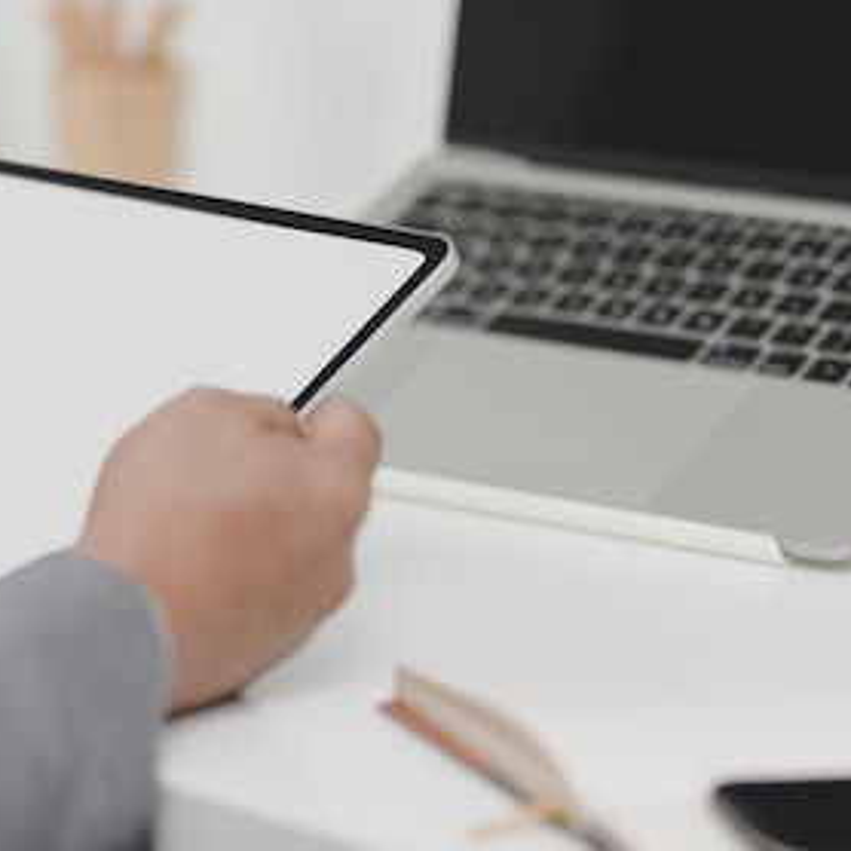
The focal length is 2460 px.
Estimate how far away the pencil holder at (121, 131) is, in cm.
180.5
